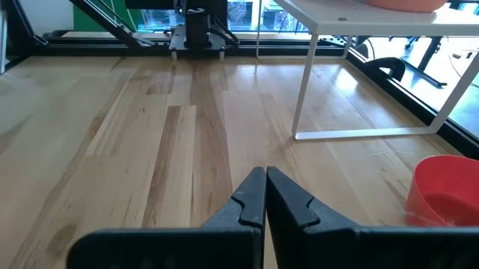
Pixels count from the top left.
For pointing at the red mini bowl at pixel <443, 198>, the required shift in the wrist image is down.
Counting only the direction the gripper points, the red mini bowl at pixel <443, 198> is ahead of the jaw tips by 125 millimetres.
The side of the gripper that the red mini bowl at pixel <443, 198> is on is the right.
